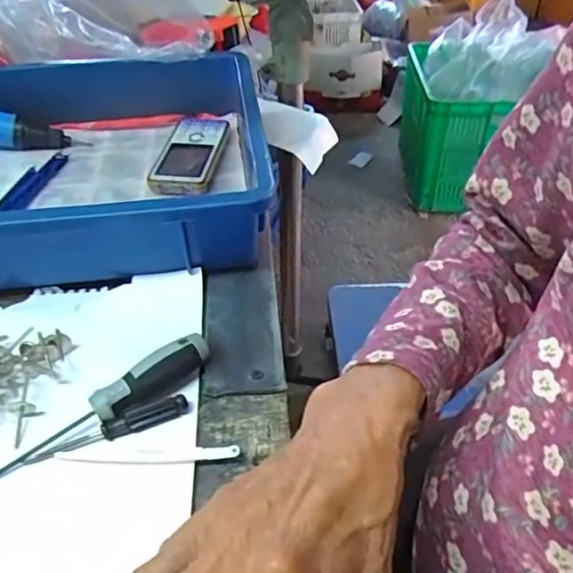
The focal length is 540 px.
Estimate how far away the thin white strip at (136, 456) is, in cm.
30.1
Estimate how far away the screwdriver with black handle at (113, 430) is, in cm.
31.3
